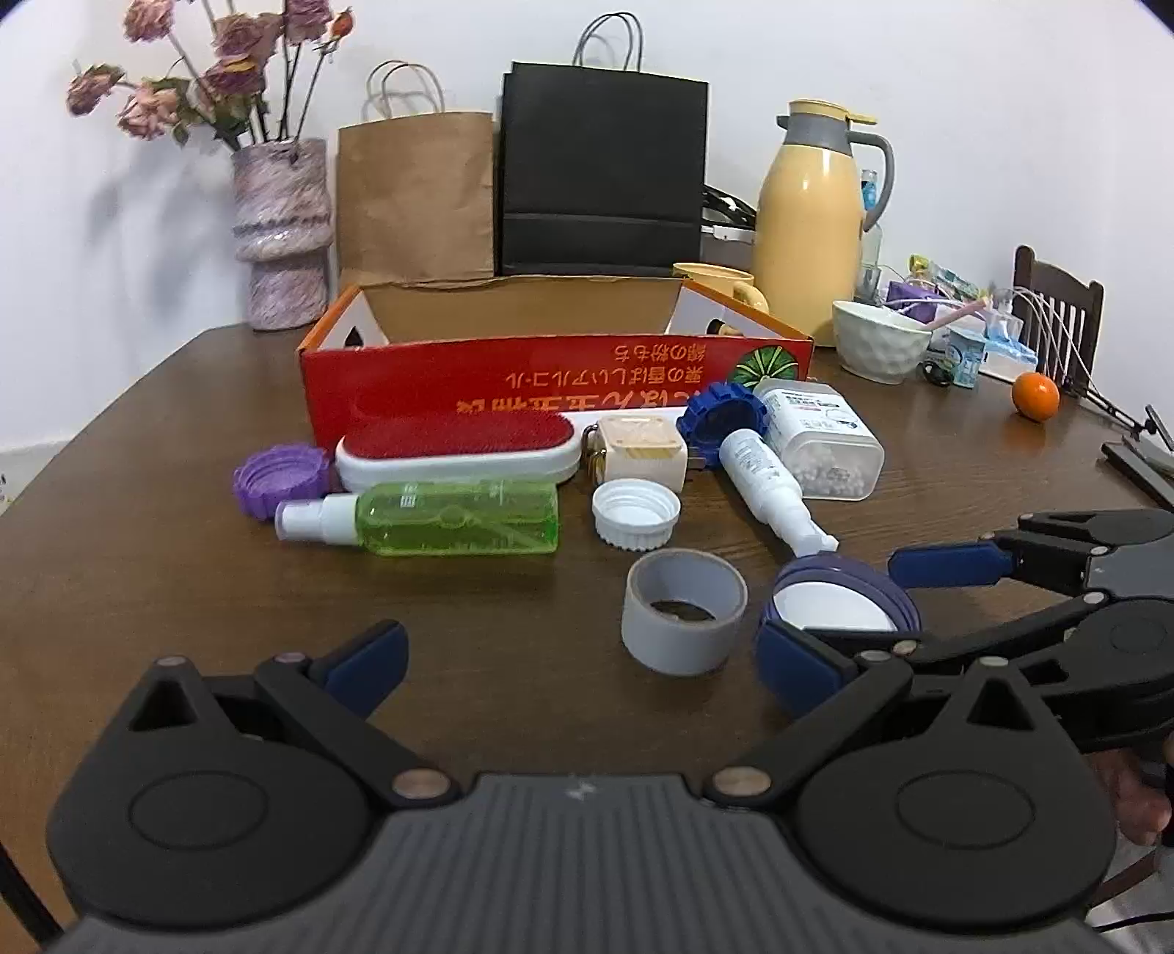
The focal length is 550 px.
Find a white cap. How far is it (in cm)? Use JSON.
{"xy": [635, 514], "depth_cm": 24.7}
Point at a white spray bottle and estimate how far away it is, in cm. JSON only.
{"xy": [771, 483], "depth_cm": 26.3}
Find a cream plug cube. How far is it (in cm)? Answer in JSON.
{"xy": [637, 449], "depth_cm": 27.1}
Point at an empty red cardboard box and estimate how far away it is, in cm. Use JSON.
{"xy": [559, 367], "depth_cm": 31.1}
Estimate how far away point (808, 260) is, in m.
0.560
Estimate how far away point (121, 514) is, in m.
0.243
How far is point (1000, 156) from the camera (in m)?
0.733
